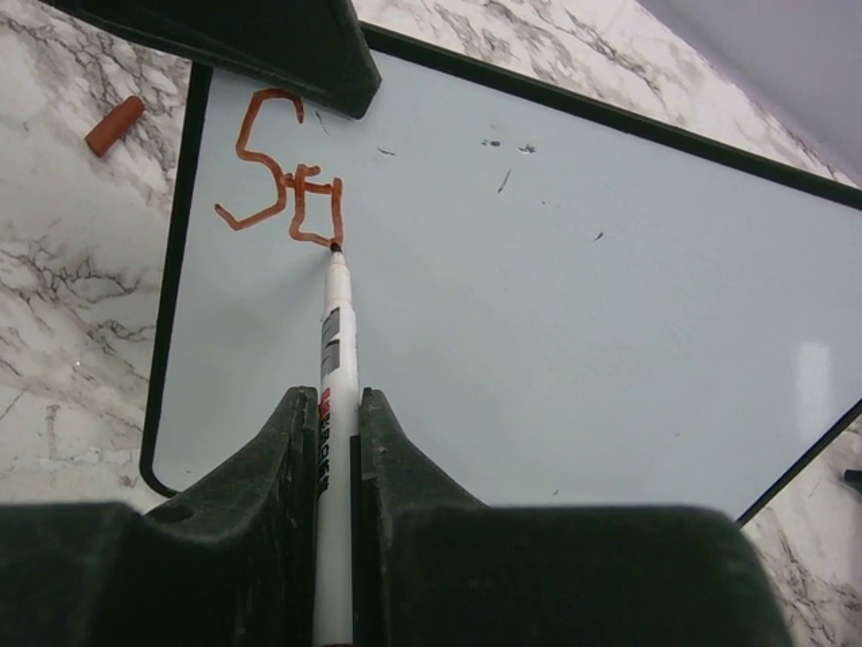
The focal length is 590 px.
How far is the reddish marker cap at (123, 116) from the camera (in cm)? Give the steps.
Real size: about 4.3 cm
Opposite edges: (90, 149), (142, 98)
Size in the image = sqrt((142 - 90)^2 + (149 - 98)^2) = 73 px
Distance from the camera = focal length * real size / size in the image = 590 * 4.3 / 73 = 34.8 cm
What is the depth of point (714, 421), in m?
0.253
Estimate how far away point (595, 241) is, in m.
0.200
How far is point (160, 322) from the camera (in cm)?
21.3
